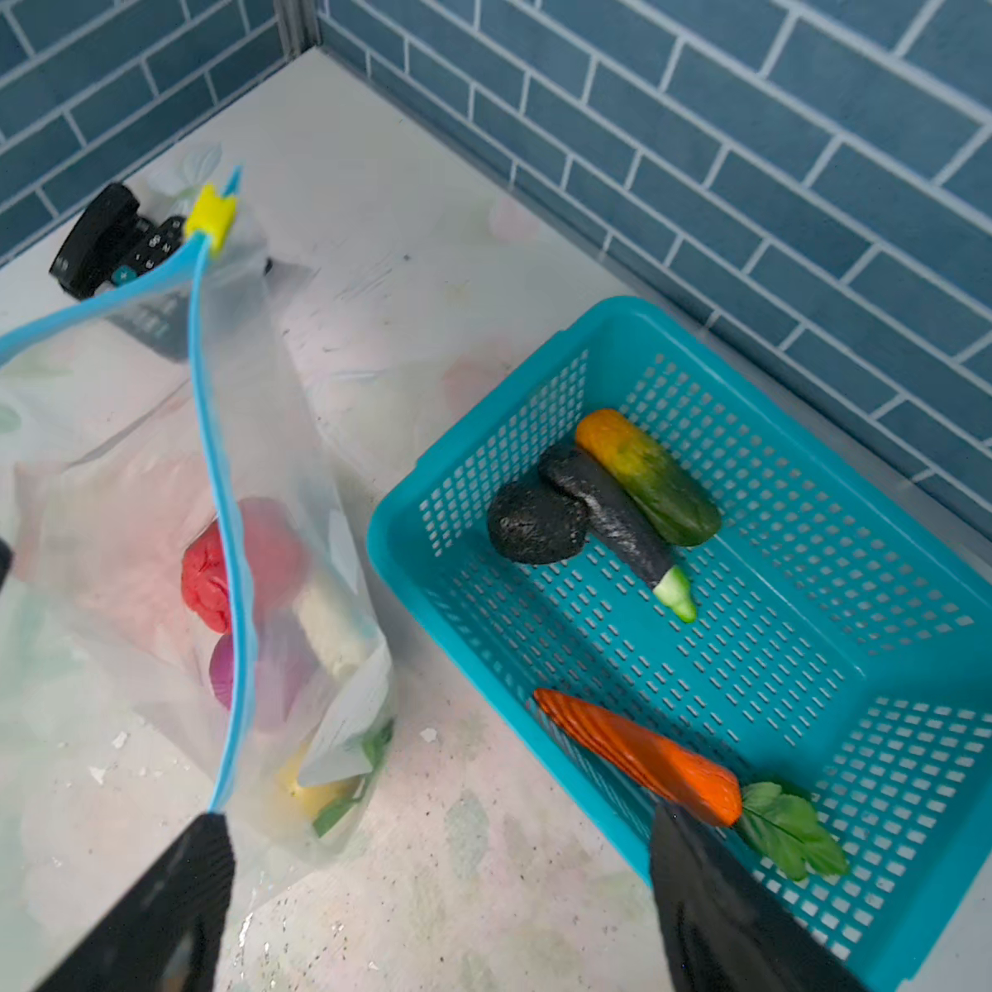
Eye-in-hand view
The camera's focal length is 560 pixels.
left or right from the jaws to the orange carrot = right
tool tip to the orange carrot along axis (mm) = 205
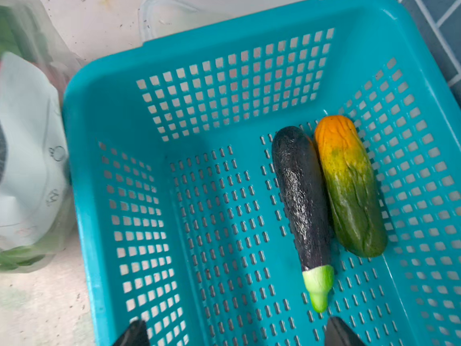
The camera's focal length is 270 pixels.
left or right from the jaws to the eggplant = right
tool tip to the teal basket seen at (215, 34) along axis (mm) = 165
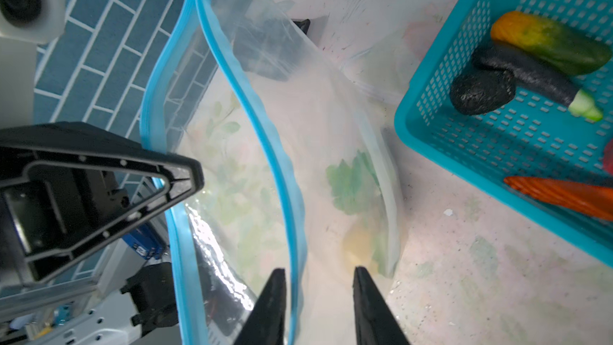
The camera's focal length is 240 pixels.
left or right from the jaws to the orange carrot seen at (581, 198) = right
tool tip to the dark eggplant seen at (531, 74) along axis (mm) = 250
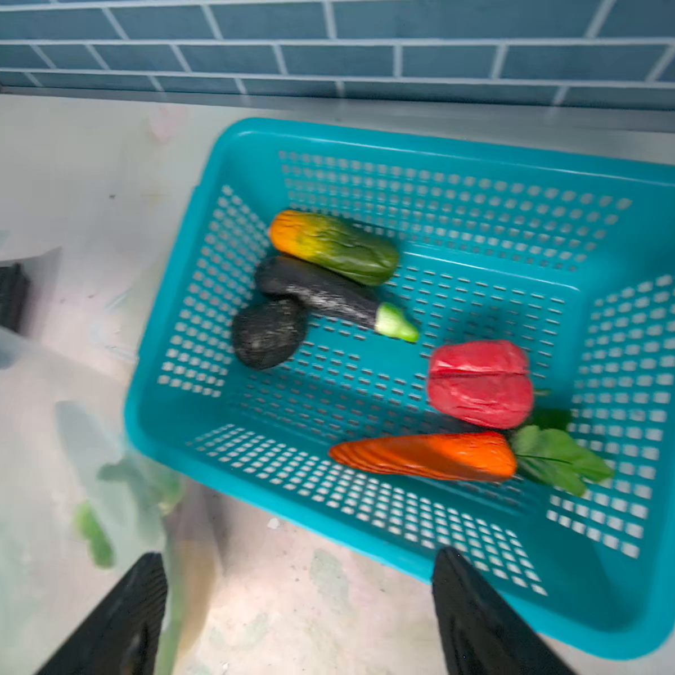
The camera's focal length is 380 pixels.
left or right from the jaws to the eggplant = right
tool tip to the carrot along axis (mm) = 172
